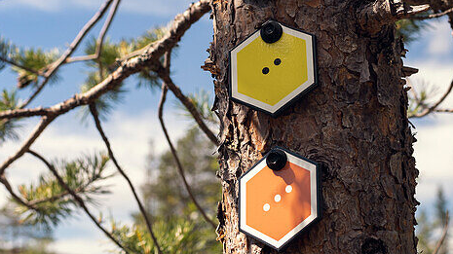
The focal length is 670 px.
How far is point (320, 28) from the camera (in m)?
0.68
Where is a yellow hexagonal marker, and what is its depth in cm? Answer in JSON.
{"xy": [273, 67], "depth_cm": 67.9}
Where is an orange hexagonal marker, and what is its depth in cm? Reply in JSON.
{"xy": [278, 198], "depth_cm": 65.0}
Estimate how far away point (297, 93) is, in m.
0.66
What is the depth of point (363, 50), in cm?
67.1
